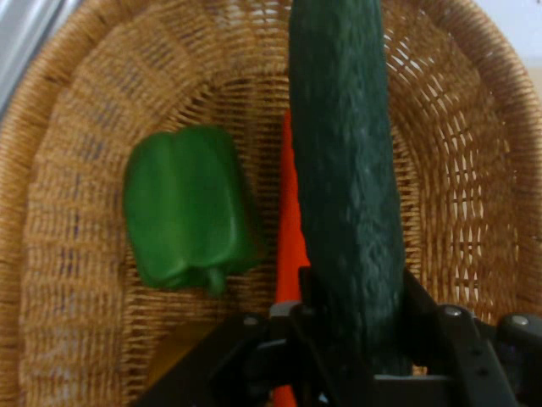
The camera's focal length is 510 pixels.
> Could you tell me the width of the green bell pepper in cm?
Roughly 7.0 centimeters
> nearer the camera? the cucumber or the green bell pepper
The cucumber
